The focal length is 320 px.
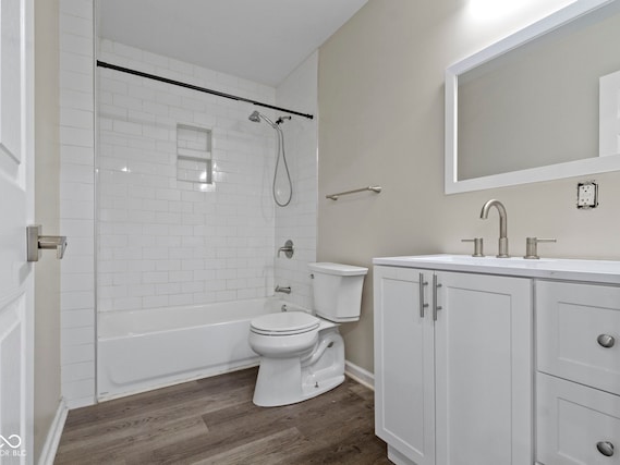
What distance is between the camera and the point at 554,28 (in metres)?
1.25

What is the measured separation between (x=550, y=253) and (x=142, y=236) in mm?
2873

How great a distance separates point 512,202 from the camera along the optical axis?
1.37m

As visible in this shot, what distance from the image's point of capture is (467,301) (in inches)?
41.9

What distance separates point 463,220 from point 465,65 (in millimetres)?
765

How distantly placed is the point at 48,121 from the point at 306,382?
6.44 feet

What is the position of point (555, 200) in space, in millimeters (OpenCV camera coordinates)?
(980, -126, 1238)

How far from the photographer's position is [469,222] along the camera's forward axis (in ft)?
5.06

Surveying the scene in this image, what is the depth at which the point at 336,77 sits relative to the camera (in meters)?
2.50

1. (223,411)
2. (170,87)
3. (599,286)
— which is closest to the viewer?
(599,286)

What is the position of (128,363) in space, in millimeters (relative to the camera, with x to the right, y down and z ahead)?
(-1148, 829, 2094)

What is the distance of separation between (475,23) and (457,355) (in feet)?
5.04

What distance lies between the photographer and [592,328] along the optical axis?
2.55 ft

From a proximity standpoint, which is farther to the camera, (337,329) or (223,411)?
(337,329)

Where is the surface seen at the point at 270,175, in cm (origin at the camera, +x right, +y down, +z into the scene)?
(-40, -59, 339)

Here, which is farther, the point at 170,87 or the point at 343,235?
the point at 170,87

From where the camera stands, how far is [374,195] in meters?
2.15

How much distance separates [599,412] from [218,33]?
3.03 meters

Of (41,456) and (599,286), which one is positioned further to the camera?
(41,456)

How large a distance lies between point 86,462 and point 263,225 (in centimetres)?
226

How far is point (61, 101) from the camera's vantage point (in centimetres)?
191

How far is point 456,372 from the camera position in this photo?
1.09m

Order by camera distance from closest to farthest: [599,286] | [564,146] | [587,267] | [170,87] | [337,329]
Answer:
1. [599,286]
2. [587,267]
3. [564,146]
4. [337,329]
5. [170,87]
